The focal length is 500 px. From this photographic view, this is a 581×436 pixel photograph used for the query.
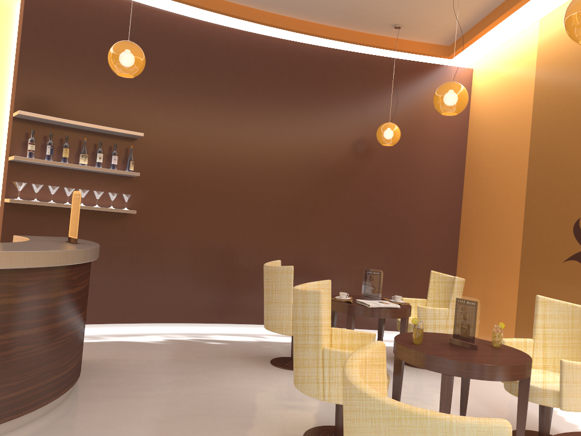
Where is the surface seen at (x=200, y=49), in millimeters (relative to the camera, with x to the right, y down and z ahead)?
(-1104, -2060, 6140)

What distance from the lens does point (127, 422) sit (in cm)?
332

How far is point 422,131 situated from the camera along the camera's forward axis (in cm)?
690

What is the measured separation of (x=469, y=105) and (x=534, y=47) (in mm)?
1483

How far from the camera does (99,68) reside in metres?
5.58

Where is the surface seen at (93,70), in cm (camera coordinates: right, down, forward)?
(-217, -162, 554)

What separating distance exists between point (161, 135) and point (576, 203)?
4446 millimetres

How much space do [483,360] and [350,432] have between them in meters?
2.02

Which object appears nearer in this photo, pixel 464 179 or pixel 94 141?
pixel 94 141

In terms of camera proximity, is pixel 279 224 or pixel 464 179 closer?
pixel 279 224

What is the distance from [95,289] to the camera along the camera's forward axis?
222 inches

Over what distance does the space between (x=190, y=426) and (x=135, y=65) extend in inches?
109

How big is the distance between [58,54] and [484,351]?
499 centimetres

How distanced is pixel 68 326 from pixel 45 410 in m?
0.55

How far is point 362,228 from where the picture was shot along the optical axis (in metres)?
6.76

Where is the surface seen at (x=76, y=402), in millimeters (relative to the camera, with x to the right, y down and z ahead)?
(-1521, 1311, 3572)

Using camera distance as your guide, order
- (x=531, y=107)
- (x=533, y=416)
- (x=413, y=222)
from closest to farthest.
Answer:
(x=533, y=416) < (x=531, y=107) < (x=413, y=222)

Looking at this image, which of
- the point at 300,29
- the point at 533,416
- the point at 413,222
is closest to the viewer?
the point at 533,416

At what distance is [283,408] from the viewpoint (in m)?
3.83

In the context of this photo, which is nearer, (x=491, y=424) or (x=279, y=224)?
(x=491, y=424)

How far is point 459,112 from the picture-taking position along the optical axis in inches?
174

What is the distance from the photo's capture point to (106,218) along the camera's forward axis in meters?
5.68

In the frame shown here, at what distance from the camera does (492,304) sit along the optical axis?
594cm
